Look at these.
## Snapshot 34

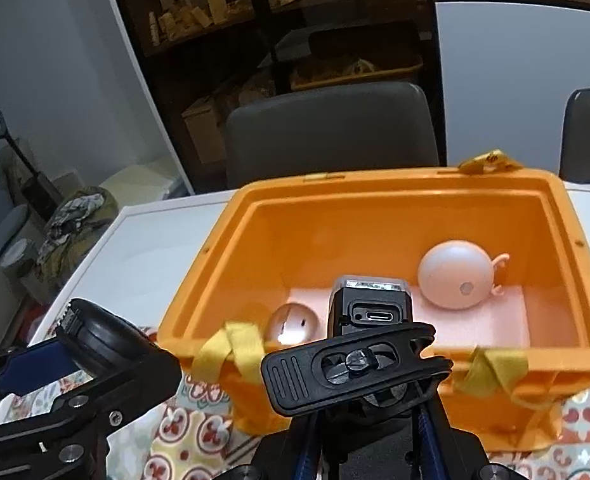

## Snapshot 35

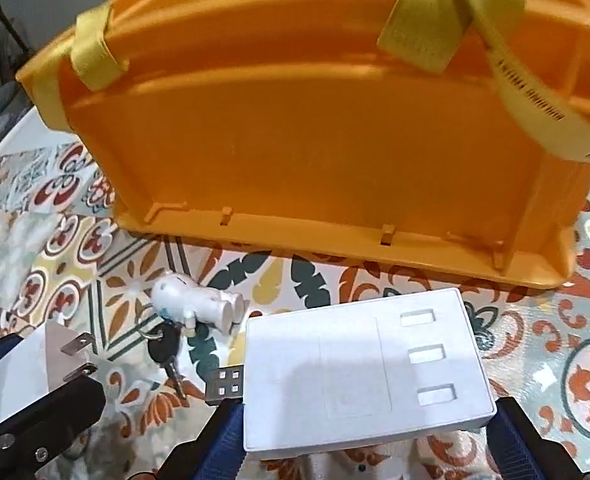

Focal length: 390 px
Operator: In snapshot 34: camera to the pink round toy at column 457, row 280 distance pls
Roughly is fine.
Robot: 32 cm
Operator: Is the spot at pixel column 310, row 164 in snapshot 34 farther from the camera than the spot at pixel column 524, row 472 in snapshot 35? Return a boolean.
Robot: True
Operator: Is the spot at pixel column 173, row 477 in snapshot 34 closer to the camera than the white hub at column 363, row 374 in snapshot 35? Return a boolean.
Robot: False
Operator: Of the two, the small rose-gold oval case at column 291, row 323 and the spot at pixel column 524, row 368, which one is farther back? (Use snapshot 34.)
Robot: The small rose-gold oval case at column 291, row 323
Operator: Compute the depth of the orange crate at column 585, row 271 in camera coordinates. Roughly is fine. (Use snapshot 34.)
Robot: 19 cm
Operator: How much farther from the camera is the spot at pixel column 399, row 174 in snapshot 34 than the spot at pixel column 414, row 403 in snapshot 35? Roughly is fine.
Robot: 23 cm
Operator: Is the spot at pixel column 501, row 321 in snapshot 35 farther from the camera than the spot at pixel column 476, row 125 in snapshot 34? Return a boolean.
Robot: False
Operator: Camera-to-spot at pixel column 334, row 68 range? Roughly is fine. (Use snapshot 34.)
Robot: 110 cm
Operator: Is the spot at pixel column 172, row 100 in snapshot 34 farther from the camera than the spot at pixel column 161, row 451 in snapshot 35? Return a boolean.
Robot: True
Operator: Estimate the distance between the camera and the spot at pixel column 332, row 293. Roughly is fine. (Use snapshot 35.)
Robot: 20 cm
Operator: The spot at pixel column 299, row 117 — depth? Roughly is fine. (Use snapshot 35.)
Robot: 15 cm
